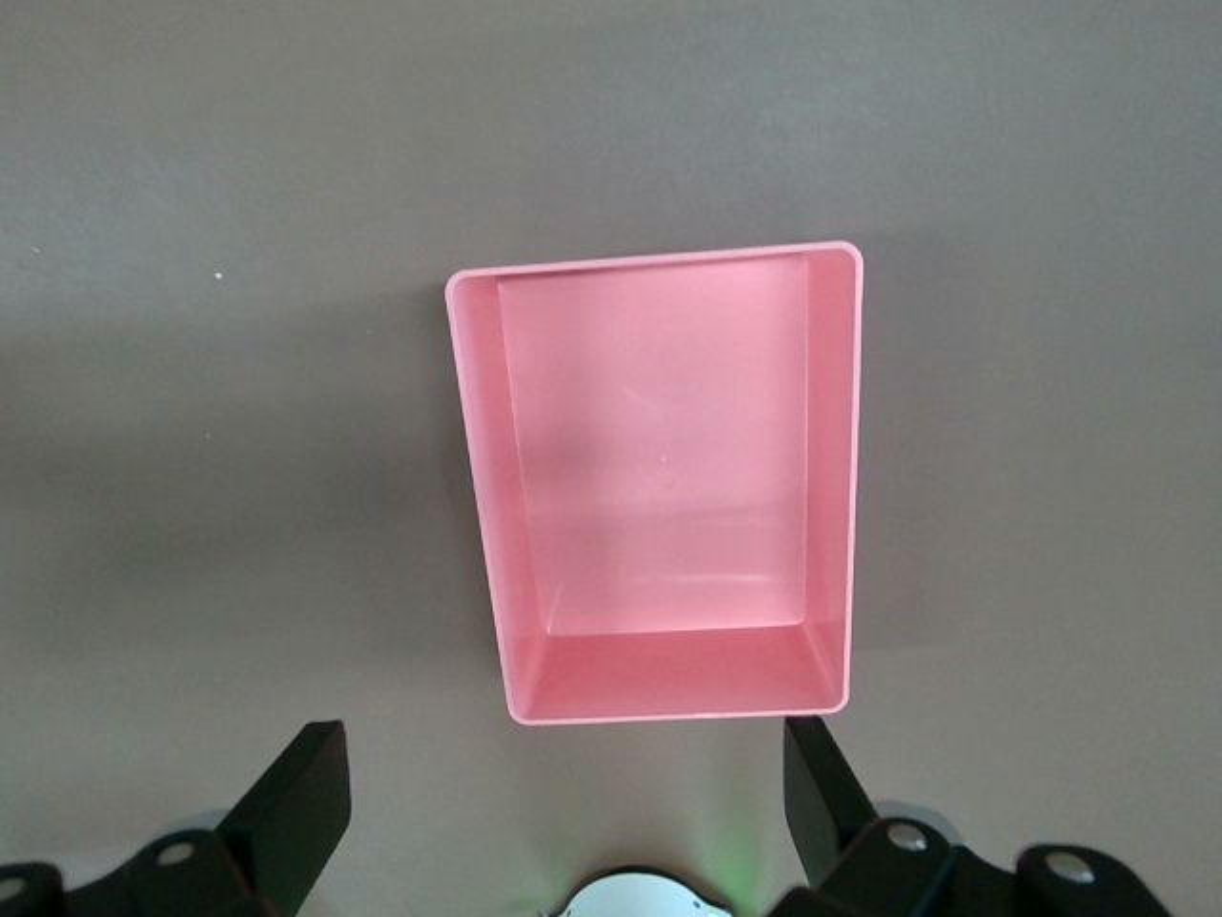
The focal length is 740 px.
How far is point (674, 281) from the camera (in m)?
0.518
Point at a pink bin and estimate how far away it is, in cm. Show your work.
Pixel: (657, 488)
Edge pixels: (652, 259), (688, 716)
Apparent size = √((688 - 652)² + (716 - 259)²) = 458 px
Real size ≈ 32.6 cm
Distance from the camera = focal length × real size / apparent size = 740 × 32.6 / 458 = 52.7 cm
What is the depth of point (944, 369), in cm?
53.2
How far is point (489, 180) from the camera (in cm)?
50.1
